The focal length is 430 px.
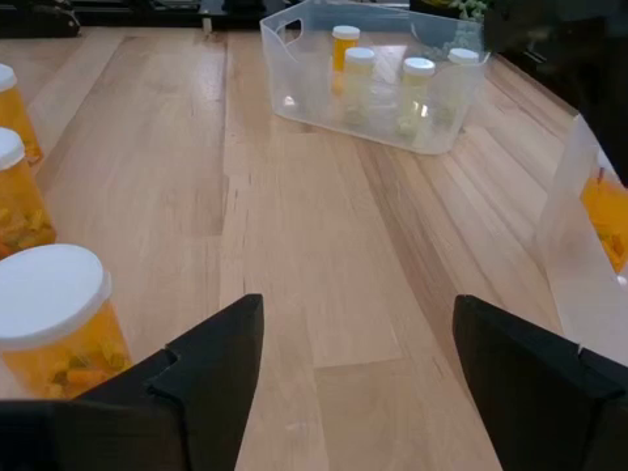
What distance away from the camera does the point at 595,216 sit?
0.244 metres

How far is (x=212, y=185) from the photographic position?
332 millimetres

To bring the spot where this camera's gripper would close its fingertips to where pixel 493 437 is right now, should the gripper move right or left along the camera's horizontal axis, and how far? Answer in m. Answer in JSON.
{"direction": "right", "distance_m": 0.024}

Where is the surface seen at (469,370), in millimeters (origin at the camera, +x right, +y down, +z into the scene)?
(35, 31, 96)

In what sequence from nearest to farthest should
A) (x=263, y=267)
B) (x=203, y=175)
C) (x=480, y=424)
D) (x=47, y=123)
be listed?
(x=480, y=424) < (x=263, y=267) < (x=203, y=175) < (x=47, y=123)

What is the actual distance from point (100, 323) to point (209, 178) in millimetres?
190

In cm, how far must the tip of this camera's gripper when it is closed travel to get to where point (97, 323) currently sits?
11.2

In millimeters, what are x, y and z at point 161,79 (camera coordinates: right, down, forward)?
(-173, -178, 486)

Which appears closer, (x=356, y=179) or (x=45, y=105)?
(x=356, y=179)

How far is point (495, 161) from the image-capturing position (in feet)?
1.257

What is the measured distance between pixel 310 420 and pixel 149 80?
0.431 metres

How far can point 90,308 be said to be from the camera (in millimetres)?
157

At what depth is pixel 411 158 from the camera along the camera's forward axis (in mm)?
378

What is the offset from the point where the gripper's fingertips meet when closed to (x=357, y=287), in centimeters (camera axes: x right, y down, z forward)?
(1.4, 1.2, 15.0)

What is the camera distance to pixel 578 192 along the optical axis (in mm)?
251

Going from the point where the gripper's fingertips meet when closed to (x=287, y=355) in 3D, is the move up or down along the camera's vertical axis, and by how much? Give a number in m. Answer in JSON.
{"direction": "down", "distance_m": 0.043}

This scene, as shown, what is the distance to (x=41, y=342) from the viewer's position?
146 millimetres

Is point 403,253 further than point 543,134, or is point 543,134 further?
point 543,134

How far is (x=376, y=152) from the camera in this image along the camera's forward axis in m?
0.383

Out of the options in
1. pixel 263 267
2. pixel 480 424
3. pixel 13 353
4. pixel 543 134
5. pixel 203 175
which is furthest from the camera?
pixel 543 134

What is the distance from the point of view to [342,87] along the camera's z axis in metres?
0.374

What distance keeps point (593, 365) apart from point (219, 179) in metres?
0.303

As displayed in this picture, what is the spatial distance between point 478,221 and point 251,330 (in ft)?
0.860

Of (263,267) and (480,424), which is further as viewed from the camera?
(263,267)

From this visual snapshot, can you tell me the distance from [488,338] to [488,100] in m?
0.482

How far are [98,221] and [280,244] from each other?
0.126 m

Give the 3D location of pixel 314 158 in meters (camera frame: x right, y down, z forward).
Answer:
(0.001, -0.066, 0.370)
